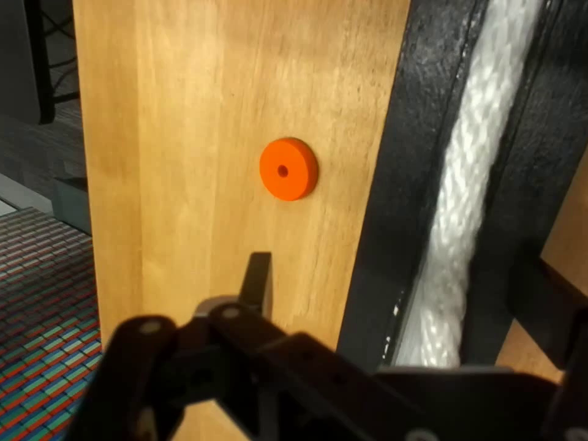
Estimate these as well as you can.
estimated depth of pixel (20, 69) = 428 mm
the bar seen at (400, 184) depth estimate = 180 mm
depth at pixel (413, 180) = 177 mm
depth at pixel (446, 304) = 173 mm
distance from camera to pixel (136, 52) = 320 mm
